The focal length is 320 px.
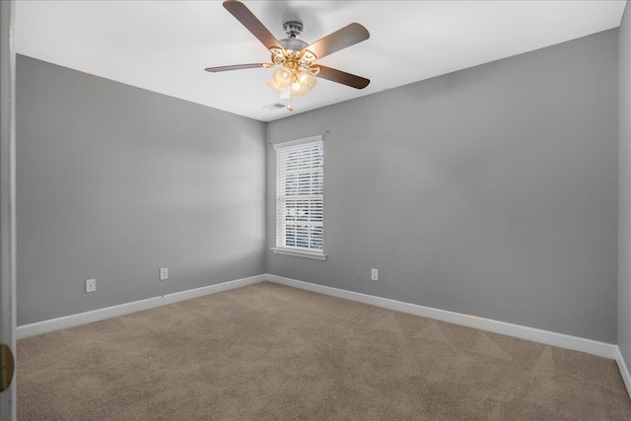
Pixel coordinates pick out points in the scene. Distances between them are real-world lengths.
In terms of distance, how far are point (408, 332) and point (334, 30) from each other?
2.69 meters

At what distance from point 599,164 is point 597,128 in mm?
283

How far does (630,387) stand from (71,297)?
453cm

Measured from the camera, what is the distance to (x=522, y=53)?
113 inches

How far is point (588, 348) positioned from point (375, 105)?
10.00 feet

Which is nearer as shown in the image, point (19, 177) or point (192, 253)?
point (19, 177)

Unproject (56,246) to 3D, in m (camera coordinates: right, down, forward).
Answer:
(-2.48, 0.35, 3.09)

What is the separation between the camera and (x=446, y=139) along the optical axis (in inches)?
130

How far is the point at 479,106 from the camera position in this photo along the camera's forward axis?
310 cm

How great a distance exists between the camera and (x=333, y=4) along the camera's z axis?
7.18 ft

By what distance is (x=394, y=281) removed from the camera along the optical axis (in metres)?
3.69

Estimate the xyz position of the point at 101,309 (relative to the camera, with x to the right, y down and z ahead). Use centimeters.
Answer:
(-224, 103, 336)

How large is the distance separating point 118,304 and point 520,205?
13.6 feet

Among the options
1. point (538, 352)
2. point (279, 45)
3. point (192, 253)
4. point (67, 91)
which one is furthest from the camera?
point (192, 253)

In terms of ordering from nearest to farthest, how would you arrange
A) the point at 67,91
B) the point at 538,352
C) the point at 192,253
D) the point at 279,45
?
the point at 279,45 < the point at 538,352 < the point at 67,91 < the point at 192,253

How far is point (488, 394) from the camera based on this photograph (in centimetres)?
203

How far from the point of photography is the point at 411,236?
3.56m

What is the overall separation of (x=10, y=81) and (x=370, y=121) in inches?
147

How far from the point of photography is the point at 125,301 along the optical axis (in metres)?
3.56

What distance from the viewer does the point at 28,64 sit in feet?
9.58

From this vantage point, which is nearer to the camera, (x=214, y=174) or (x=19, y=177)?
(x=19, y=177)

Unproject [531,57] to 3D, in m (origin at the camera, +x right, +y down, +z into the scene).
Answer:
(1.89, -1.34, 2.82)

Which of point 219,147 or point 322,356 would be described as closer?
point 322,356
